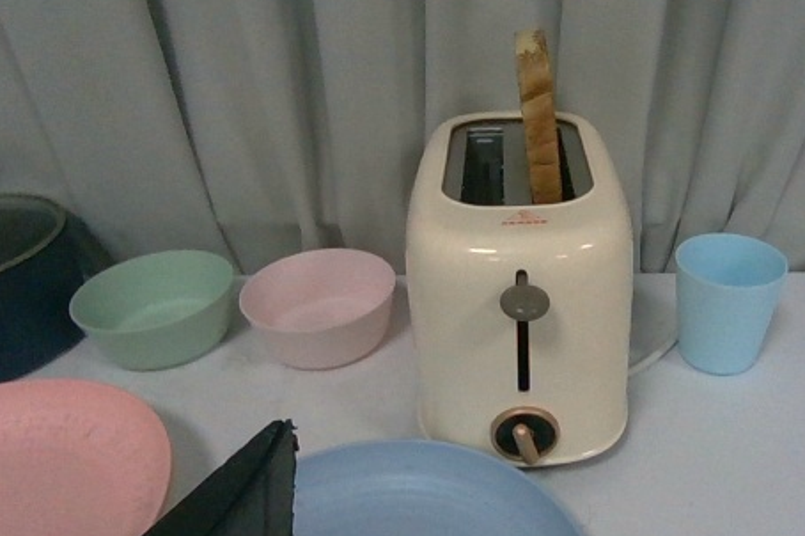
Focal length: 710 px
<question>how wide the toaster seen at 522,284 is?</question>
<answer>The toaster seen at 522,284 is roughly 123 millimeters across.</answer>
